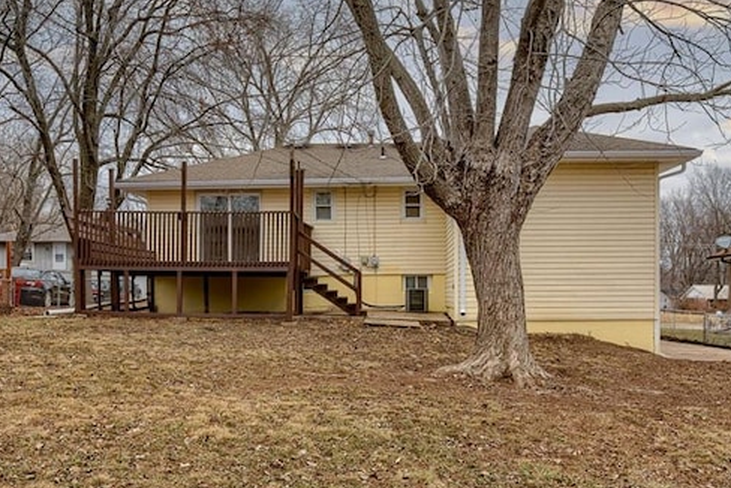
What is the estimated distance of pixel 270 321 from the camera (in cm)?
1215

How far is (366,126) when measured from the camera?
6380mm

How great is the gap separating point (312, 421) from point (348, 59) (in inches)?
155

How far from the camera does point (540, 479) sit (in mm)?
4168

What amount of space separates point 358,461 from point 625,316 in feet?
29.3

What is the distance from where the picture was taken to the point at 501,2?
21.6 feet

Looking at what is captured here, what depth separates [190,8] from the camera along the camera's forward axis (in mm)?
15877

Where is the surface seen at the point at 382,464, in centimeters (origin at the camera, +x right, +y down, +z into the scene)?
(13, 156, 439)

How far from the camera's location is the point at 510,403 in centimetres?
590

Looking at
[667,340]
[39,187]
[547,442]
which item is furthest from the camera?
[39,187]

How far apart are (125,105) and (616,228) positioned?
1505 centimetres

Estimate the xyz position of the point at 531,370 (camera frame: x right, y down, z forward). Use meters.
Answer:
(1.85, 1.41, 6.82)

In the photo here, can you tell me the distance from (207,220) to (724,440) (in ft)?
33.2

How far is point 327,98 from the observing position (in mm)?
6203

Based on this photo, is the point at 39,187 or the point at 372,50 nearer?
the point at 372,50

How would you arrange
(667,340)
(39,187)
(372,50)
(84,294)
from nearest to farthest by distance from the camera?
(372,50) < (84,294) < (667,340) < (39,187)

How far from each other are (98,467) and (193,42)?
15312 millimetres

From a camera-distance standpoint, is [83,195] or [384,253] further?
[83,195]

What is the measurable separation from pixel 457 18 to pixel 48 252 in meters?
38.7

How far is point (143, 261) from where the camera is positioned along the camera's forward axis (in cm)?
1264

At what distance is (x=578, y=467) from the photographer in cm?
440

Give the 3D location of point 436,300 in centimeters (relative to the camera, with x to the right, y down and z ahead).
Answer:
(163, 128, 1402)
